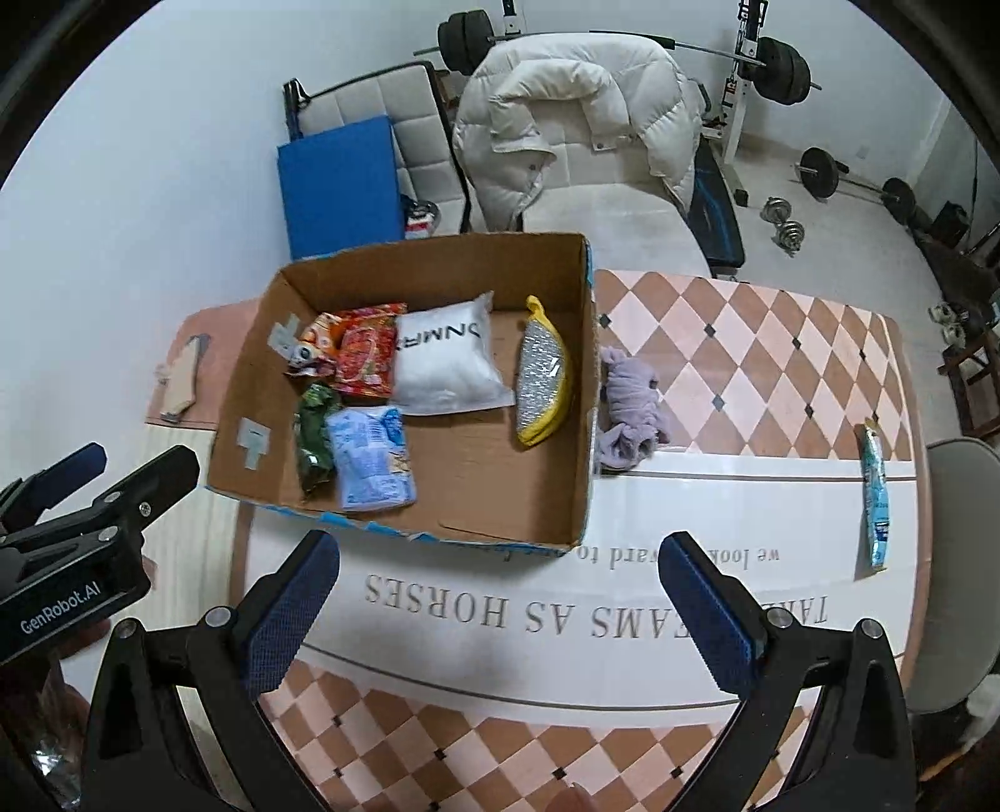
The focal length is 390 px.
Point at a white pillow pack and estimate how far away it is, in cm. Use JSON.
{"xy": [442, 370], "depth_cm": 32.8}
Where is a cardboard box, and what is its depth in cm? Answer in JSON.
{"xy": [484, 489], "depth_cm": 33.9}
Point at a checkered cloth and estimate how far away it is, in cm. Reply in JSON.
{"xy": [762, 370], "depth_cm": 33.2}
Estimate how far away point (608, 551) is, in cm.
31.1
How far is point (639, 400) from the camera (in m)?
0.313
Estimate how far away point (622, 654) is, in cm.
27.9
